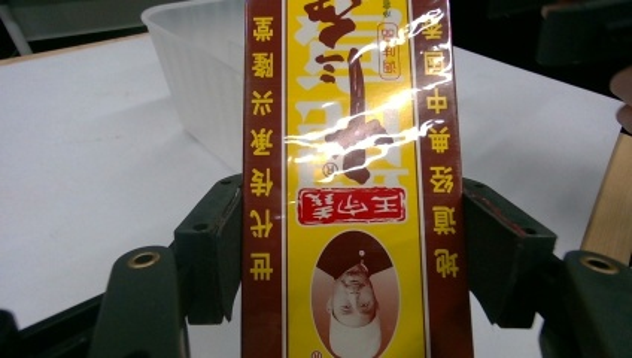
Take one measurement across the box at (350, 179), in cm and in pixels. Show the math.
Physical span ≈ 5.5 cm
Opposite edges: (245, 179), (461, 179)
Span in the image = 461 − 245 = 216 px
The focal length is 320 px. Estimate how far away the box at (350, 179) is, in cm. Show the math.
Depth = focal length × physical span / span in the image = 320 × 5.5 / 216 = 8.1 cm
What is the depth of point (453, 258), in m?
0.079
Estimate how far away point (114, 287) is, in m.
0.054
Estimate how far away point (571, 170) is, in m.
0.292
